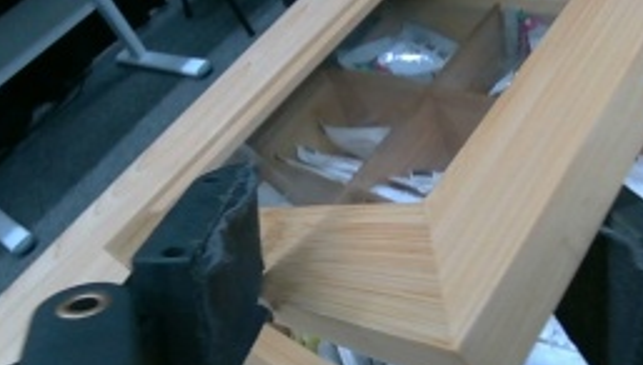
Input: Camera distance of the spot at pixel [161, 3]? A rough figure will do.
Output: 2.3 meters.
Input: Which is closest to the camera between the spot at pixel [158, 286] and the spot at pixel [379, 51]?
Output: The spot at pixel [158, 286].
Input: Depth of the spot at pixel [58, 78] from the viewer? A rough figure will do.
Output: 2.1 meters.
Input: Give me the range from the camera to the spot at pixel [311, 26]. A rough figure will do.
Output: 0.5 meters.
Input: Between the spot at pixel [56, 61] and the spot at pixel [3, 83], which is further from where the shot was taken?
Output: The spot at pixel [56, 61].
